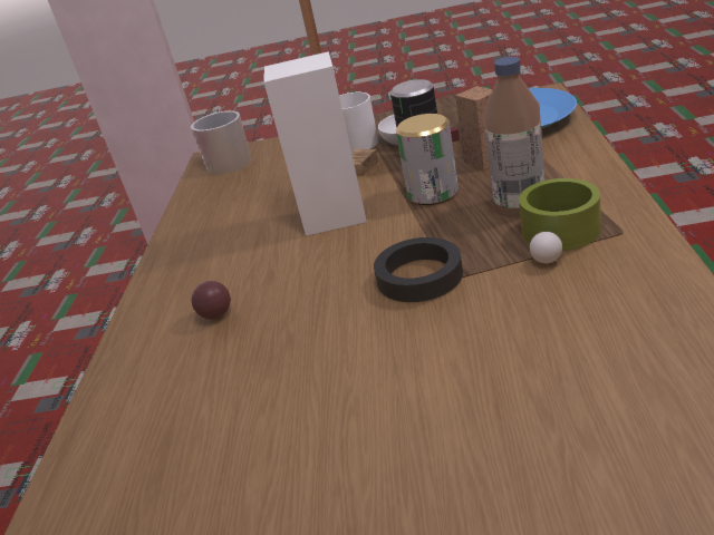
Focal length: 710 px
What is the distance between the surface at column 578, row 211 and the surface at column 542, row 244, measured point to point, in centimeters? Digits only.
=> 6.0
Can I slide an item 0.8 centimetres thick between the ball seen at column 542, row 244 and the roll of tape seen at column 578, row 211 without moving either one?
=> no
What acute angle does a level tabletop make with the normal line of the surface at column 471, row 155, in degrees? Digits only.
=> 0
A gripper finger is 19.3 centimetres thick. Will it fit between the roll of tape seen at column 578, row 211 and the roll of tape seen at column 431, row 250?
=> no
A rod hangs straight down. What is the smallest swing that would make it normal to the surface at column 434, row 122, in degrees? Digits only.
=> 1
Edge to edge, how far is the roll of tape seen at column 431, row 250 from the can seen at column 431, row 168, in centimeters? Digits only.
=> 12.5
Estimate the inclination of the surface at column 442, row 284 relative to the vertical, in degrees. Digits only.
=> 1
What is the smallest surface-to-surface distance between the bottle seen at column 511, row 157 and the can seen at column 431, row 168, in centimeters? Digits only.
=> 6.3
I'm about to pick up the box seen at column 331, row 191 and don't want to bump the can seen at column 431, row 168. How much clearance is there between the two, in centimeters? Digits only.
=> 6.6
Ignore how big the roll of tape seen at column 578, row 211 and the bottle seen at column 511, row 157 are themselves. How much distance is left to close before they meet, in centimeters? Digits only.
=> 0.8
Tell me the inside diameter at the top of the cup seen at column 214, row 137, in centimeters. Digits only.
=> 7.9
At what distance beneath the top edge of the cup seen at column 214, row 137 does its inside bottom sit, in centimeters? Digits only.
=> 7.9
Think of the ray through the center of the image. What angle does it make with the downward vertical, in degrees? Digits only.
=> 59
